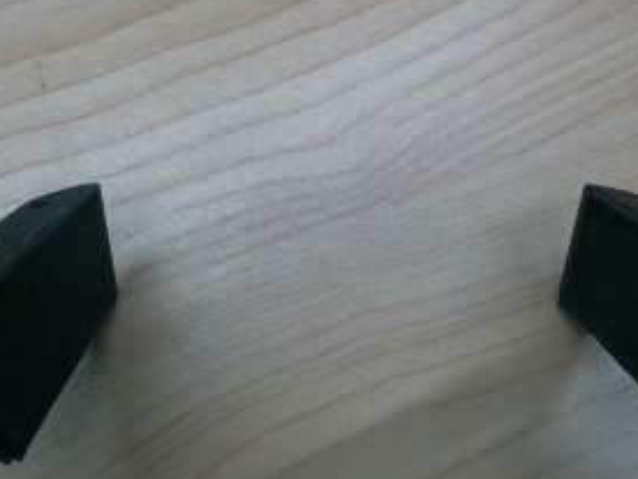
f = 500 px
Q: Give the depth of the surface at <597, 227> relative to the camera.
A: 82 millimetres.
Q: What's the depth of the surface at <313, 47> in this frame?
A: 122 millimetres.
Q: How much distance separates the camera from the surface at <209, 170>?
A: 109 millimetres.
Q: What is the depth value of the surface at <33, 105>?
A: 112 millimetres.
